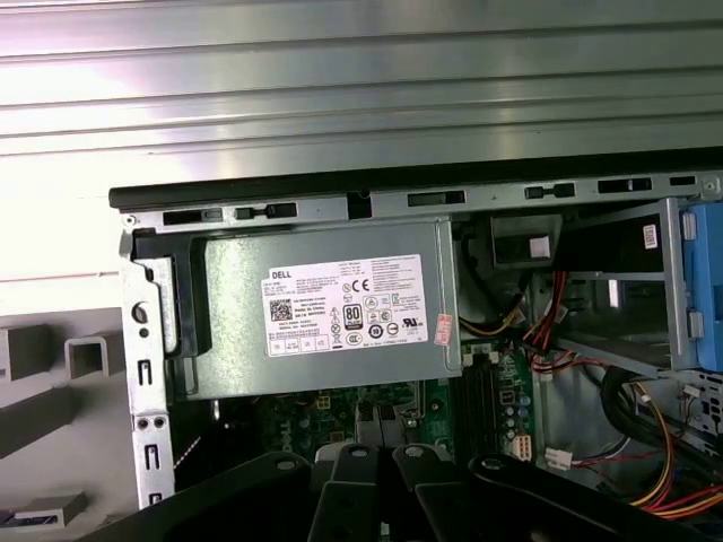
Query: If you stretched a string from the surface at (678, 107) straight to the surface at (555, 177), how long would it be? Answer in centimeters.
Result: 26.7 centimeters
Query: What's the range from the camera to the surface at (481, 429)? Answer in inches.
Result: 14.1 inches
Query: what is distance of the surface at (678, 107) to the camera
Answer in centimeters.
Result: 37.9 centimeters
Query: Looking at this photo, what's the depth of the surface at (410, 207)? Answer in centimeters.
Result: 20.9 centimeters
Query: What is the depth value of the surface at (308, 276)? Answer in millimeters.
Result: 215 millimeters
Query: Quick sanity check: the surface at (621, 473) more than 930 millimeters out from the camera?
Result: no
